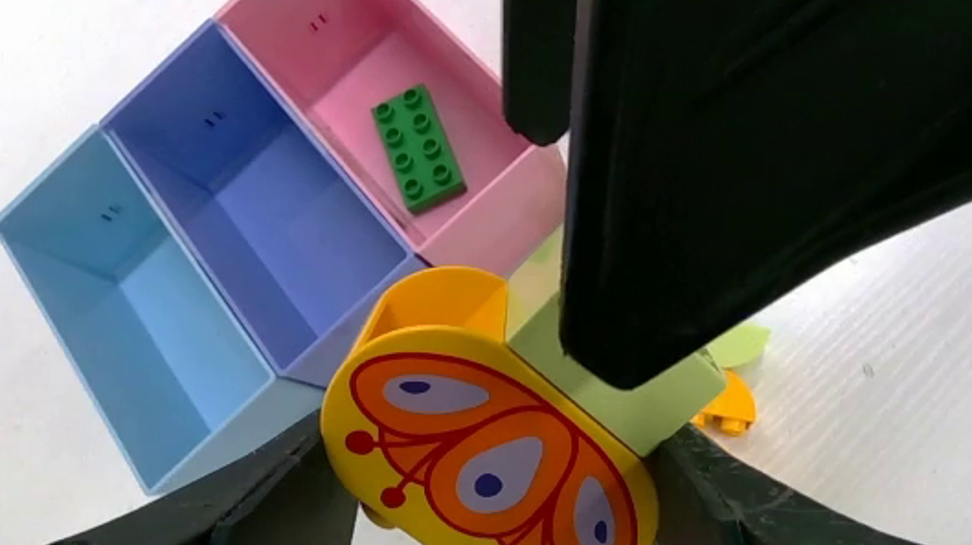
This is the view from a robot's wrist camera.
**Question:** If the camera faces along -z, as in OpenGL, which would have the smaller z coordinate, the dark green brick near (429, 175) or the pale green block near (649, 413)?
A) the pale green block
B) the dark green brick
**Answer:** B) the dark green brick

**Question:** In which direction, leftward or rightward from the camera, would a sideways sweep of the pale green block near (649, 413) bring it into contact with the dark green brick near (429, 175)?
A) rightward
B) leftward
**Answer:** B) leftward

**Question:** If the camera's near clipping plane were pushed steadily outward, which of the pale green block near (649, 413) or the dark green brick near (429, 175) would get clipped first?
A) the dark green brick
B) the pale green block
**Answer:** B) the pale green block

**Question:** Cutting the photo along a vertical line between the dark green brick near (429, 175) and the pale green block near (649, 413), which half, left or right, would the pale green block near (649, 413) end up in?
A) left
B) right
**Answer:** B) right

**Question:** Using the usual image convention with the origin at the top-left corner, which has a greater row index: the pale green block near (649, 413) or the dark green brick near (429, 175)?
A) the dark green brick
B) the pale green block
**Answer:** B) the pale green block

